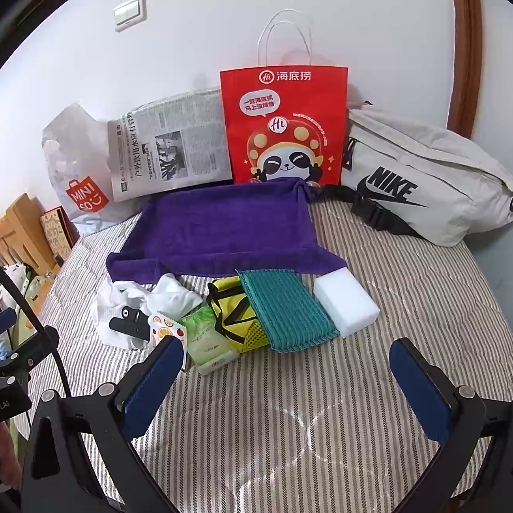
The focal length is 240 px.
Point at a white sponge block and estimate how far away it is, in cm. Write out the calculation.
Pixel: (341, 296)
Edge pixels: (327, 273), (364, 328)
Size in pixels = sqrt((364 - 327)**2 + (328 - 273)**2) = 66 px
Actual size ~ 8.5 cm
Distance = focal length * actual size / size in pixels = 240 * 8.5 / 66 = 30.9 cm
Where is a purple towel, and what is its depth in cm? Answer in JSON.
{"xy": [223, 230], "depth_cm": 42.4}
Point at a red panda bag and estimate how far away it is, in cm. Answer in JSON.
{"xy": [285, 115], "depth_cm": 38.4}
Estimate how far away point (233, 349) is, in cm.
25.8
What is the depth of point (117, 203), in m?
0.43
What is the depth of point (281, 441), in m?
0.20
